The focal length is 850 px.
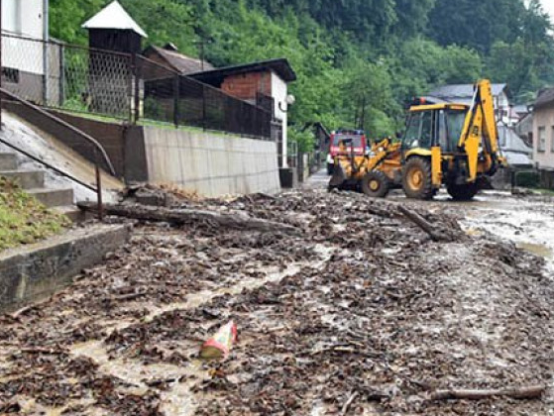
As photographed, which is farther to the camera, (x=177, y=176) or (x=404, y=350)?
(x=177, y=176)

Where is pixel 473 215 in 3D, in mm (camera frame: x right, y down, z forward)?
(4701, 174, 20100)

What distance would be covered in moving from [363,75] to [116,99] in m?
60.7

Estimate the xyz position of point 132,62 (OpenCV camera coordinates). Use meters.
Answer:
(-2.50, -2.52, 15.06)

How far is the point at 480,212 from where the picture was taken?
21171mm

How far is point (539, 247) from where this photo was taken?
520 inches

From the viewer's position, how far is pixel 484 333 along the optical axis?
6289mm

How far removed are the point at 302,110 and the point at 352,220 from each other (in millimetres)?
41567

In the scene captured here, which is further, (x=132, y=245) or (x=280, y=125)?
(x=280, y=125)

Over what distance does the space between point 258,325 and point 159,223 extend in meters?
5.12

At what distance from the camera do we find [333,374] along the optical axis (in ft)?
17.1

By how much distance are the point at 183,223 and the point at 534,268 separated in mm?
4603

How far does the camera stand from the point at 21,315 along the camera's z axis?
669cm

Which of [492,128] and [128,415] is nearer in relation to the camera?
[128,415]

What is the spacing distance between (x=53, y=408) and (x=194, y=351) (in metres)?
1.27

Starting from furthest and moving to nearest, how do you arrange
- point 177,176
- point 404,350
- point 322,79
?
1. point 322,79
2. point 177,176
3. point 404,350

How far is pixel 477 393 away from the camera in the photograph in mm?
4722

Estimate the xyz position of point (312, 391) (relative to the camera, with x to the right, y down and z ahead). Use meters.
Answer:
(0.21, 1.08, 4.94)

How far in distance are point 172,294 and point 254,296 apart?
74 centimetres

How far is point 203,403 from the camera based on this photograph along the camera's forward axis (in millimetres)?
4797

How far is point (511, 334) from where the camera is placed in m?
6.37

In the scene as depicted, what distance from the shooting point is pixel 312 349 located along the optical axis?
5.81 metres

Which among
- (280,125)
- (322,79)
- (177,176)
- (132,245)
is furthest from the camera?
(322,79)
